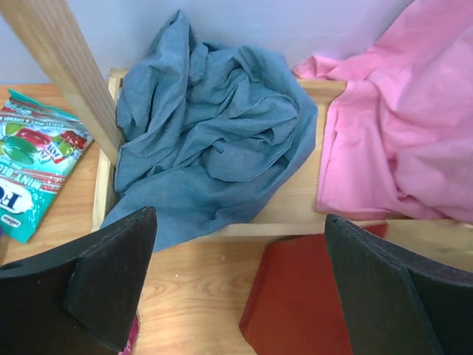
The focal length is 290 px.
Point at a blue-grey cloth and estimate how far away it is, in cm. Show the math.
Location: (216, 117)
Endpoints: (160, 248), (248, 46)
Apparent span = √((248 - 160)² + (248 - 46)²) = 220 px
Physical span ≈ 25.6 cm
Depth = focal length · physical span / apparent span = 290 · 25.6 / 220 = 33.7 cm
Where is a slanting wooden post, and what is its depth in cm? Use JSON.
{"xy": [45, 25], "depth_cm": 16.9}
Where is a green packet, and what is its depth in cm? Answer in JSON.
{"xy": [43, 140], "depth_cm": 37.7}
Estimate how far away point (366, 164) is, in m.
0.45
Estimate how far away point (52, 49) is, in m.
0.18
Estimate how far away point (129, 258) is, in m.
0.11
